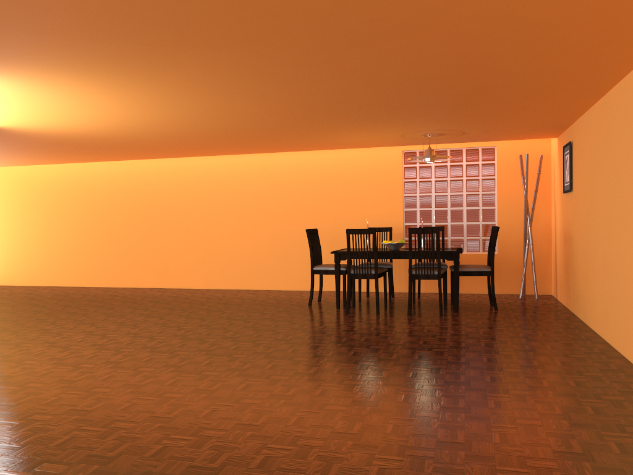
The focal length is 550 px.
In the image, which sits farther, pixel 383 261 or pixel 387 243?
pixel 383 261

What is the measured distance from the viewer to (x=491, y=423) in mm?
2308

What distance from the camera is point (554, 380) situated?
115 inches

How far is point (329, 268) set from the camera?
562 centimetres

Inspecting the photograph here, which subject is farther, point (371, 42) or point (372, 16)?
point (371, 42)

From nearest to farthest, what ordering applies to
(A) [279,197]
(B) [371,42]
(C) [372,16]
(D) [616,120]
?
1. (C) [372,16]
2. (B) [371,42]
3. (D) [616,120]
4. (A) [279,197]

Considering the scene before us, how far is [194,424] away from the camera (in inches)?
92.7

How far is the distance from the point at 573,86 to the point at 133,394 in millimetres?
3232

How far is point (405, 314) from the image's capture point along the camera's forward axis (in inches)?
200

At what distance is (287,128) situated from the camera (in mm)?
4932

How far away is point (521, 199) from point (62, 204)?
623 centimetres

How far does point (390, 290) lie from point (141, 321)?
2518 millimetres

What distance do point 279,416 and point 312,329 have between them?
1.98 meters

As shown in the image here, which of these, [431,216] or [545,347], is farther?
[431,216]

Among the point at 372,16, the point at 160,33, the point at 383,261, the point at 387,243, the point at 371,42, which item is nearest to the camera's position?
the point at 372,16

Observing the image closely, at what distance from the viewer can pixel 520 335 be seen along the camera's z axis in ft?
13.3

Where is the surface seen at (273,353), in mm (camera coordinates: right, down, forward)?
(-284, 767, 3628)

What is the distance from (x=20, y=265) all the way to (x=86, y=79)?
5.97 metres

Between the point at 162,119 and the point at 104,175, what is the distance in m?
3.73

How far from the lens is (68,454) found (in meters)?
2.07

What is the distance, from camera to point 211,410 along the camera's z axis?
8.31 feet

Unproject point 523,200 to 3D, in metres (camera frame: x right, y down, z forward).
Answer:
(2.37, -0.42, 6.28)

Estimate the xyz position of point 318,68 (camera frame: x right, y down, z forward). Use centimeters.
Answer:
(1, -94, 305)
